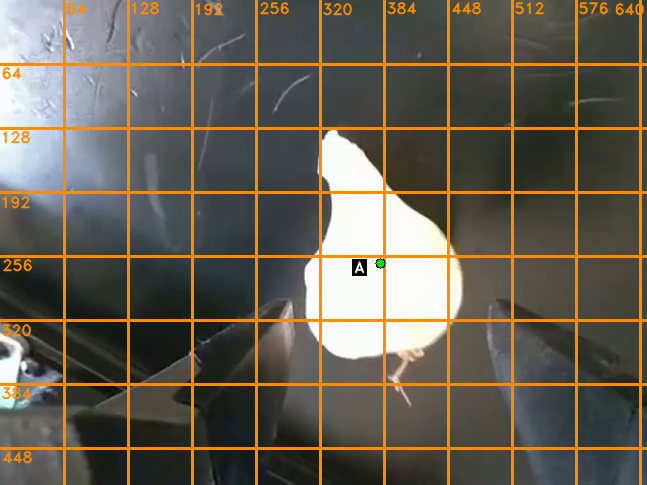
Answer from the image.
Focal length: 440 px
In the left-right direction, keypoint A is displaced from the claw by 0.004 meters left.
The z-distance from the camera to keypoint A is 0.115 meters.
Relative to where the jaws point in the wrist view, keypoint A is 0.012 meters up.
